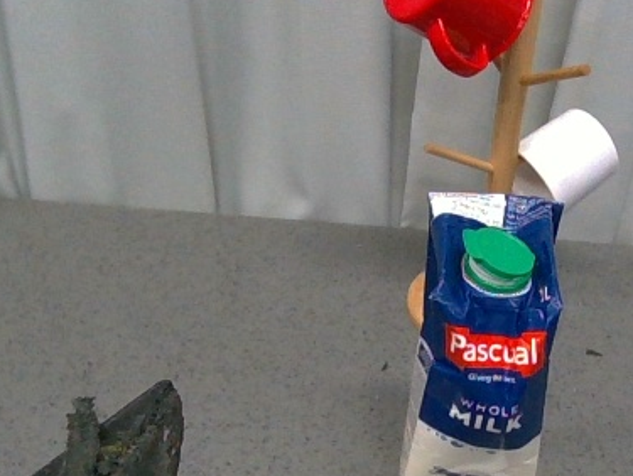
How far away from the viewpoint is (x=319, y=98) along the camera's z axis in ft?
2.165

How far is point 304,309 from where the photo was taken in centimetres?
58.6

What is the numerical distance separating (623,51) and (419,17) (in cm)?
27.3

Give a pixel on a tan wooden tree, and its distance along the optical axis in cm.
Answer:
(515, 105), 47.8 cm

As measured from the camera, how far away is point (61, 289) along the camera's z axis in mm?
616

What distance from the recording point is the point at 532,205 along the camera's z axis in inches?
12.51

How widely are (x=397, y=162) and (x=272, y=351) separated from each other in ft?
0.824

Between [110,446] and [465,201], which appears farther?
[465,201]

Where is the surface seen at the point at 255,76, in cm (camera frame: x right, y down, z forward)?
(-5.6, -15.3, 66.5)

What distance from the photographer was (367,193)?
699mm

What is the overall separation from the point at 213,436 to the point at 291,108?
33.8cm

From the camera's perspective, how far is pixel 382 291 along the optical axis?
23.92 inches

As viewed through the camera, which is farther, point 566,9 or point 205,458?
point 566,9

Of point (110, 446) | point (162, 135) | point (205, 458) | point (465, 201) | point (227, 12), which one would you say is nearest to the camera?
point (110, 446)

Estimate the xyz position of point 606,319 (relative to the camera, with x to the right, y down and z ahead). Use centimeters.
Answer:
(25.7, 7.2, 57.0)

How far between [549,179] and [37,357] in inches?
16.20

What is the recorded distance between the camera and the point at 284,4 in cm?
62.6

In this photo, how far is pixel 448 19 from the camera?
0.412 meters
